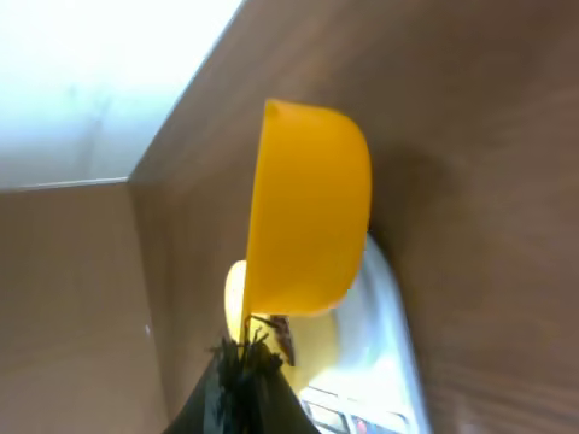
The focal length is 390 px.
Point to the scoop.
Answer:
(305, 211)

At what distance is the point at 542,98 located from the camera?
0.698 ft

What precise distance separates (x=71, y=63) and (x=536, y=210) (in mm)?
515

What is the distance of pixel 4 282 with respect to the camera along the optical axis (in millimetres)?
856

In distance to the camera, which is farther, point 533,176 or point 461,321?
point 461,321

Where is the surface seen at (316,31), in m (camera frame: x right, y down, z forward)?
(0.023, -0.162, 0.347)

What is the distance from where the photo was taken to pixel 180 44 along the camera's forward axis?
49.3 cm

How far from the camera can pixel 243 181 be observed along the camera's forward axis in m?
0.494

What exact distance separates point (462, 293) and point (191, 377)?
66.6cm

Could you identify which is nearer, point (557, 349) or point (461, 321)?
point (557, 349)

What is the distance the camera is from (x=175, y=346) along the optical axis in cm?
84.9

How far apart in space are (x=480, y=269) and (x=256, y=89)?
0.986 ft

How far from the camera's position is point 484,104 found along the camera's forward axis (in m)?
0.237

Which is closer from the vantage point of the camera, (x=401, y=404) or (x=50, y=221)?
(x=401, y=404)

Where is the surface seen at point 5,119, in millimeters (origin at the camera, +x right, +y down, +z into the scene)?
(-446, -153, 567)

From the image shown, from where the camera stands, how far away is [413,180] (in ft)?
0.929

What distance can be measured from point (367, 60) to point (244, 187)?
9.29 inches

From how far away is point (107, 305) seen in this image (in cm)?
96.7
